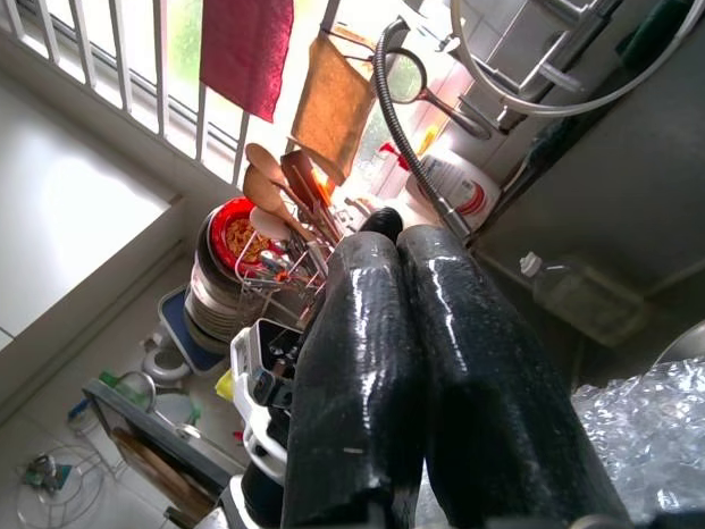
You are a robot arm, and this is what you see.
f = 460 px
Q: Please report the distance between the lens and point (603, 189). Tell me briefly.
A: Maybe 52 centimeters.
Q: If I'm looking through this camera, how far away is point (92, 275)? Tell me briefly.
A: Around 108 centimeters.
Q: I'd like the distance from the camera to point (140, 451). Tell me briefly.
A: 74 centimeters from the camera.
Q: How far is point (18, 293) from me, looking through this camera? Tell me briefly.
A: Somewhere near 101 centimeters.
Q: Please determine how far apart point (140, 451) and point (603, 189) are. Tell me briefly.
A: They're about 78 centimeters apart.
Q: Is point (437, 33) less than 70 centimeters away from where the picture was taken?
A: Yes.
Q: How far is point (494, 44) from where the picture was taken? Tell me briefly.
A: 54 centimeters, roughly.
